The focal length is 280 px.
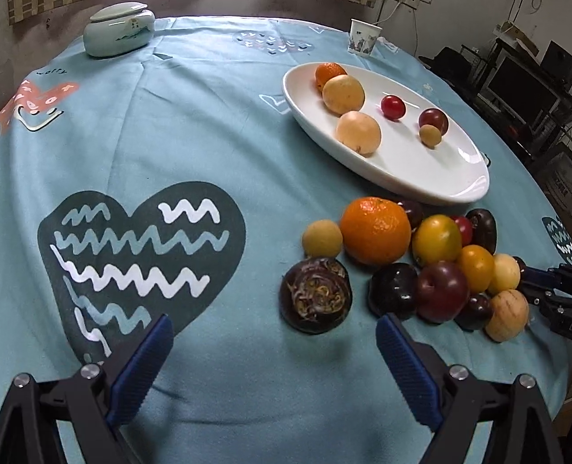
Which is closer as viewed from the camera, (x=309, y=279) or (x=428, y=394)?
(x=428, y=394)

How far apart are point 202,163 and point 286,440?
195 mm

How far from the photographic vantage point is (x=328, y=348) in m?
0.139

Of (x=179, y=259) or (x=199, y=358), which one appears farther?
(x=179, y=259)

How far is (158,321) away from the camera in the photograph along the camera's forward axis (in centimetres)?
9.7

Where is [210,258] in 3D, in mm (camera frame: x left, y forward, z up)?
(44, 156, -15)

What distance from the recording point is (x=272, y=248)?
0.559 feet

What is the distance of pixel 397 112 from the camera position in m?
0.299

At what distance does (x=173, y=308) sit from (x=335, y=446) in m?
0.113

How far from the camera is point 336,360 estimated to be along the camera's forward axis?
0.136m

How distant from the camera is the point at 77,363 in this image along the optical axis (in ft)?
0.332

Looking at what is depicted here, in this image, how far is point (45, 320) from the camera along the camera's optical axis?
105 mm

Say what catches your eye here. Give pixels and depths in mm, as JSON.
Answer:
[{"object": "lidded ceramic jar", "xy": [119, 29], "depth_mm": 290}, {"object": "light blue cloth", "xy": [140, 144], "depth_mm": 203}, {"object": "dark passion fruit", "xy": [315, 295], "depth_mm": 137}]

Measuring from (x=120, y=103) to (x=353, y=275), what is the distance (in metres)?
0.287

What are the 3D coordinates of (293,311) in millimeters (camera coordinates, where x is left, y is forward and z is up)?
(-4, 135, -40)

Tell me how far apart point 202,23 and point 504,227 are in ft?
2.256

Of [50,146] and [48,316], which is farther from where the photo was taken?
[50,146]

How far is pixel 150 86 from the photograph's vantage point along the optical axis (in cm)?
26.5
